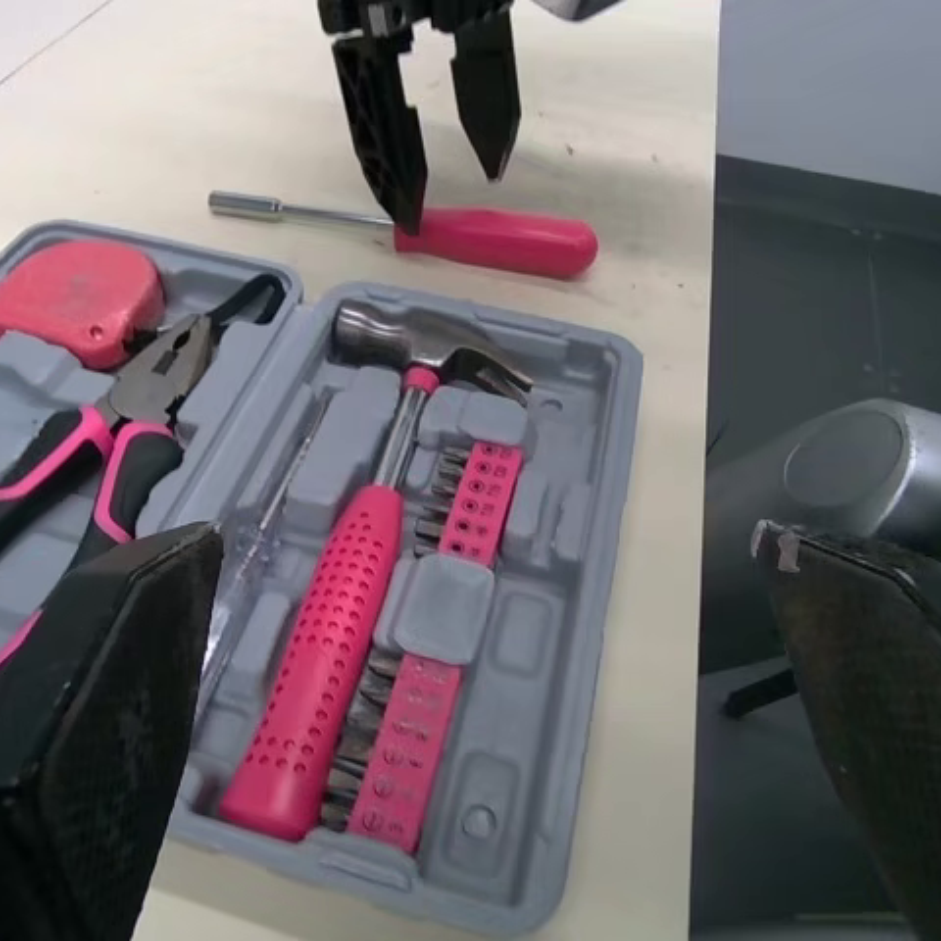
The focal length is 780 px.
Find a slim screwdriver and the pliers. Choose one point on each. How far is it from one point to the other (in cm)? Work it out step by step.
Slim screwdriver: pixel (544, 246), depth ~ 32.1 cm
Pliers: pixel (124, 432), depth ~ 24.5 cm
Difference in the image plane ~ 16.5 cm
Depth difference = 32.1 - 24.5 = 7.6 cm
Distance = sqrt(difference in the image plane**2 + depth difference**2) = sqrt(16.5**2 + 7.6**2) = 18.2 cm
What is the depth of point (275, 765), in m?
0.183
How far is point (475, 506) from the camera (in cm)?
23.2
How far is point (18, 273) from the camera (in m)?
0.292
